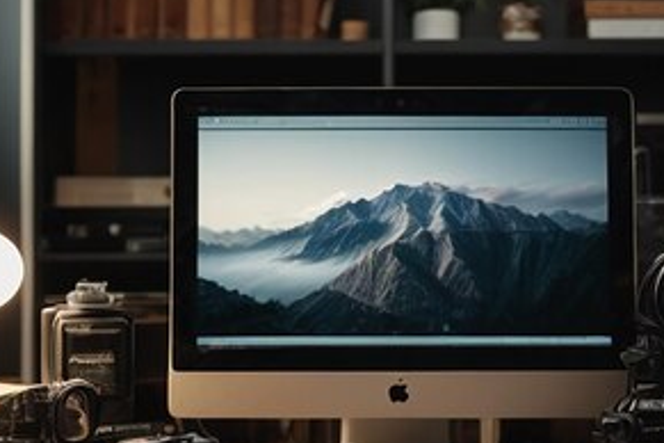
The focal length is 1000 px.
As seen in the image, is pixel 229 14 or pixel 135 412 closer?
pixel 135 412

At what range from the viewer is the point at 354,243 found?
4.57 feet

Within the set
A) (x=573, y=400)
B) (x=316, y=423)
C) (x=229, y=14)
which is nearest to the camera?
(x=573, y=400)

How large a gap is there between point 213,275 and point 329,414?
0.25 meters

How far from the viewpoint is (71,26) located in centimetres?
258

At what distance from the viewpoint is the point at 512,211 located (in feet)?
4.55

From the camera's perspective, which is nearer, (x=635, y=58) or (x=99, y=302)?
(x=99, y=302)

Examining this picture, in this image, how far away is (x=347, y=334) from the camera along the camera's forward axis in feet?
4.51

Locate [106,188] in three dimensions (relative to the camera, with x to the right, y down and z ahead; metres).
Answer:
(-0.57, -0.08, 2.56)

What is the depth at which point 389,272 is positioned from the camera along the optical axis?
4.55ft

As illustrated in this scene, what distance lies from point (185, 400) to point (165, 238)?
3.79 ft

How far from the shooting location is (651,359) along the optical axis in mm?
1249

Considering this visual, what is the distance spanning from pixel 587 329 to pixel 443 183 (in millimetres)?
284

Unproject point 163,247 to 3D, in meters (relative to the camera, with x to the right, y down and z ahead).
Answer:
(-0.41, 0.07, 2.46)

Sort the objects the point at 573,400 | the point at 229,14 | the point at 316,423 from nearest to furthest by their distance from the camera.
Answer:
the point at 573,400 → the point at 316,423 → the point at 229,14

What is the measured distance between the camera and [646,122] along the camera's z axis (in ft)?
8.23

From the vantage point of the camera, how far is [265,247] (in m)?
1.40

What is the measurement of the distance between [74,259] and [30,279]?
0.11 m

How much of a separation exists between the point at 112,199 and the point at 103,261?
161mm

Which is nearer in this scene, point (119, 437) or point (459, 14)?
point (119, 437)

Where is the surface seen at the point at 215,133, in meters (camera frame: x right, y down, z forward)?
(-0.16, -0.12, 1.42)

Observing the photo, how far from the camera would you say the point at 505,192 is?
1390mm

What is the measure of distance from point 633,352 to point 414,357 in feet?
0.96
